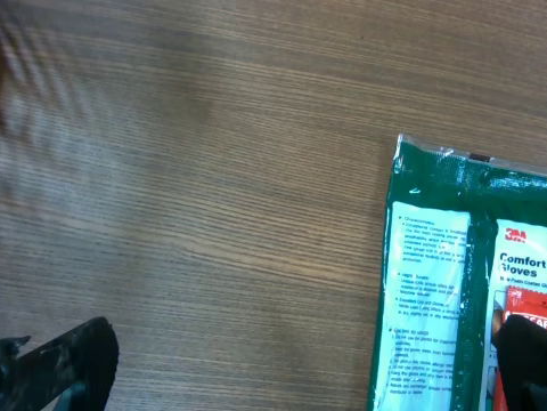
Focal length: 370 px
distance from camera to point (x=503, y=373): 3.4 in
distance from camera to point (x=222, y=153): 9.4 in
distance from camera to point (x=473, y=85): 10.0 in
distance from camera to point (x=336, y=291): 9.0 in
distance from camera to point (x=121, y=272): 8.9 in
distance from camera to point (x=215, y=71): 9.7 in
